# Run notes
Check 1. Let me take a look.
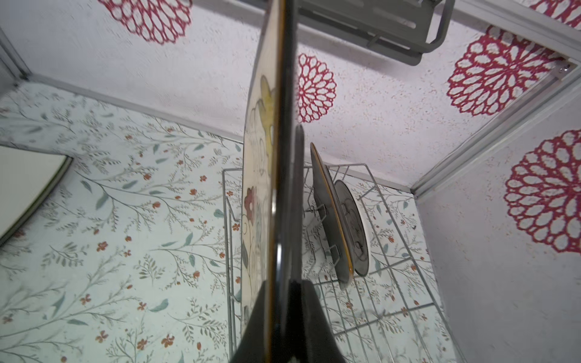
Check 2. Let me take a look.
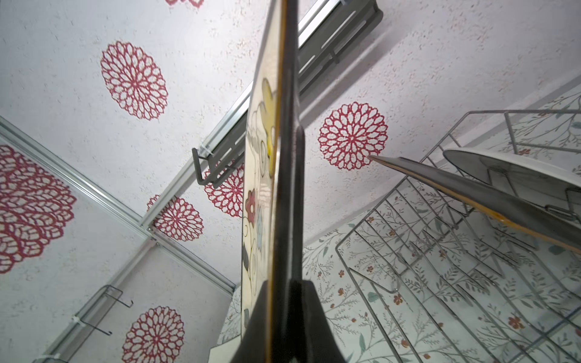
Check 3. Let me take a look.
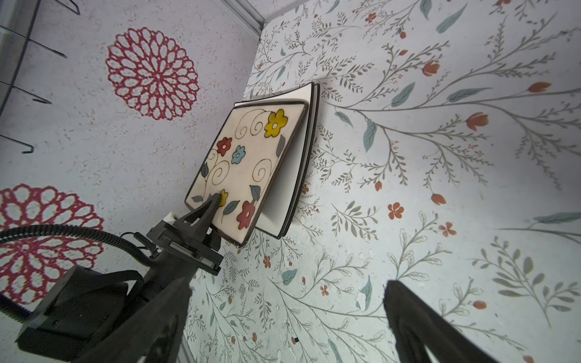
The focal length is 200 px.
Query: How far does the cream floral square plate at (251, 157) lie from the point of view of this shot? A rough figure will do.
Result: About 34 cm
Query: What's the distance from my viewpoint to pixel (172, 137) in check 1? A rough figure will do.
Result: About 54 cm
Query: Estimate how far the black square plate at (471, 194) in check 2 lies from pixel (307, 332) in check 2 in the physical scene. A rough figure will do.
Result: About 17 cm
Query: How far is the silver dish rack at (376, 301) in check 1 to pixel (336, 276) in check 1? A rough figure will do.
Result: About 10 cm
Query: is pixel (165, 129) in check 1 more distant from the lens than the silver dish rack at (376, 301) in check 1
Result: Yes
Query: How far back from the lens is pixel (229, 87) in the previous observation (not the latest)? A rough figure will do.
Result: About 49 cm
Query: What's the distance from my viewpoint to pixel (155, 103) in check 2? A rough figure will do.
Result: About 53 cm
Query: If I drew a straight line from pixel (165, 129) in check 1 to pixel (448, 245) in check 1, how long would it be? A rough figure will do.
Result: About 81 cm
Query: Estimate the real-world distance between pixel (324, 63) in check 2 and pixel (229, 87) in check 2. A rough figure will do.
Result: About 24 cm
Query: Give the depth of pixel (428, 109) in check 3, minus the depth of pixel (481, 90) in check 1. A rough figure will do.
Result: -22 cm
